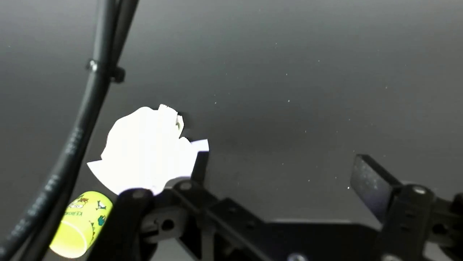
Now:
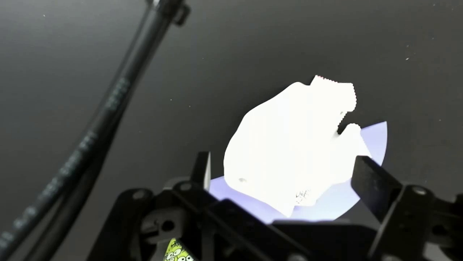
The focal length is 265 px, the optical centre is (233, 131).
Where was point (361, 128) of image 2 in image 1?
[193, 141]
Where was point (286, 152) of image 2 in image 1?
[148, 149]
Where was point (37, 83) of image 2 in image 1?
[0, 83]
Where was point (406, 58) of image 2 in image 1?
[215, 102]
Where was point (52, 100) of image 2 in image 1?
[8, 95]
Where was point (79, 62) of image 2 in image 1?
[24, 75]
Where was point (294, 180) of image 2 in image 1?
[155, 169]
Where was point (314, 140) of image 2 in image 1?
[164, 144]
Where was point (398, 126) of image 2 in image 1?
[215, 143]
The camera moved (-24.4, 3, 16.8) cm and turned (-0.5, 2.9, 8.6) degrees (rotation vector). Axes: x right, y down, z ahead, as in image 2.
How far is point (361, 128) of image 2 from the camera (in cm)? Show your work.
Same point in image 1: (193, 141)
Lens distortion: small
Corrected for the turn = (193, 141) rotated by (0.5, -2.9, -8.6) degrees = (181, 146)
Disparity in x = 181 − 361 = -180 px
Pixels from centre = 181 − 233 = -52 px
Depth = (focal length × move right − pixels from centre × move ahead) ÷ disparity = (265 × (-24.4) − (-52) × 16.8) ÷ (-180) = (-6466 − (-873.6)) ÷ (-180) = -5592.4 ÷ (-180) = 31.1 cm
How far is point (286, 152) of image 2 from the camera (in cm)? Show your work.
Same point in image 1: (148, 149)
Lens distortion: small
Corrected for the turn = (148, 149) rotated by (0.5, -2.9, -8.6) degrees = (137, 161)
Disparity in x = 137 − 286 = -149 px
Pixels from centre = 137 − 233 = -96 px
Depth = (focal length × move right − pixels from centre × move ahead) ÷ disparity = (265 × (-24.4) − (-96) × 16.8) ÷ (-149) = (-6466 − (-1612.8)) ÷ (-149) = -4853.2 ÷ (-149) = 32.6 cm
